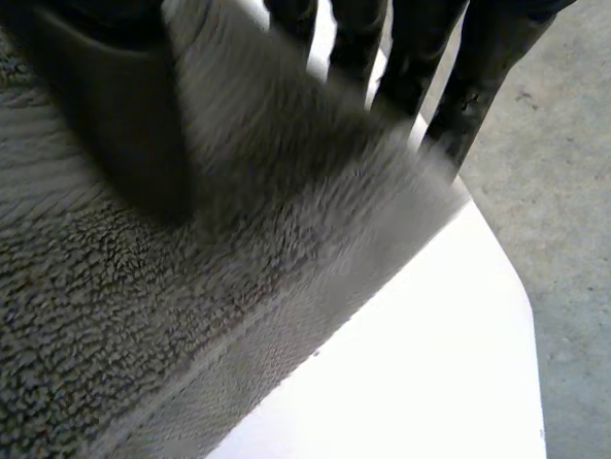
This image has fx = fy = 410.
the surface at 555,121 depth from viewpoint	46.2 centimetres
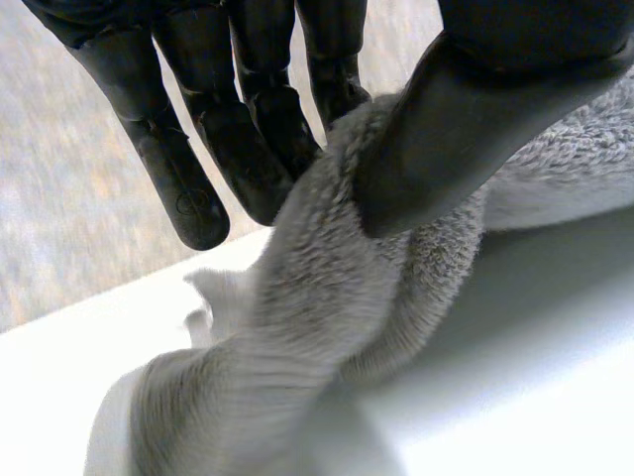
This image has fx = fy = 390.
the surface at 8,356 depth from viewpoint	44.4 centimetres
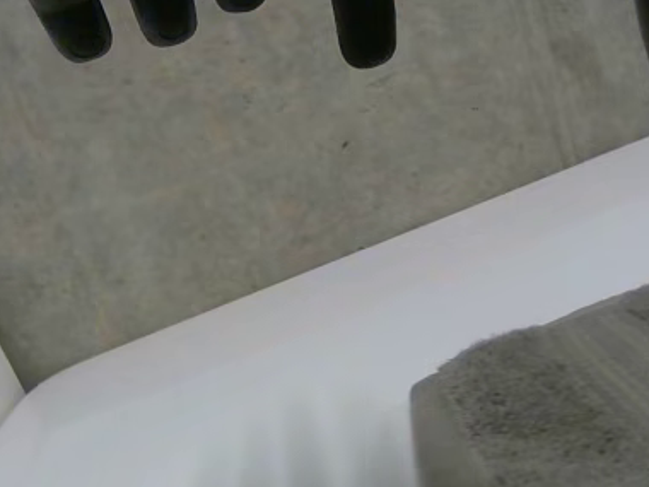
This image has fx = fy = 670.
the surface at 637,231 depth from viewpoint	44.1 centimetres
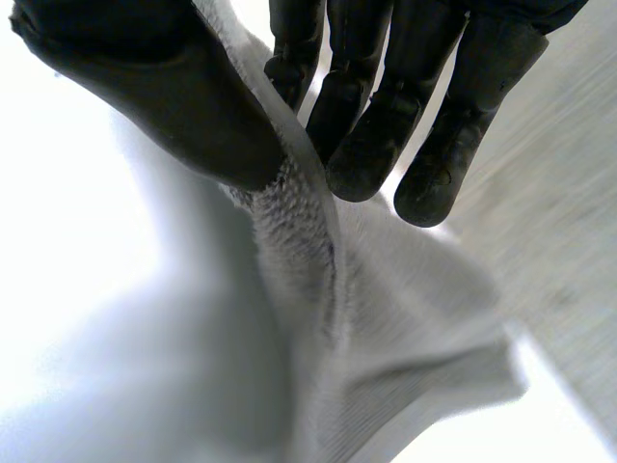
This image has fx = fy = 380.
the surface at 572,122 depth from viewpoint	52.7 centimetres
